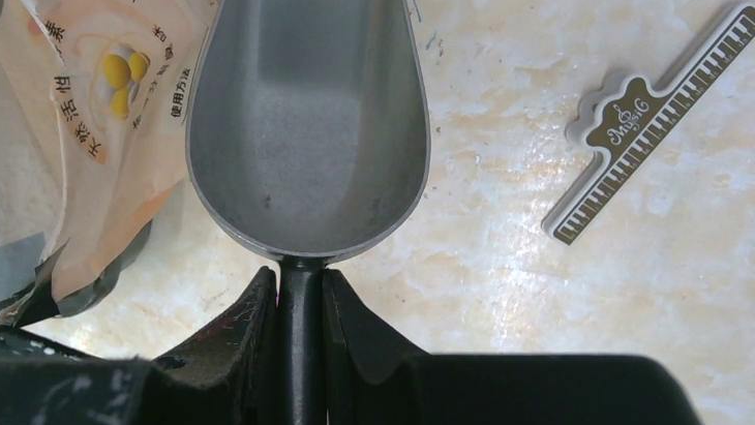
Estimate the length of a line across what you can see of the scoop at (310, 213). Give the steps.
Actual span ≈ 6.2 cm
Endpoints: (210, 213), (410, 213)
Span in pixels = 410 − 210 = 200 px
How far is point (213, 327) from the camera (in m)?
0.094
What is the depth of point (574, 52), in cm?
25.3
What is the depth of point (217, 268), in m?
0.351
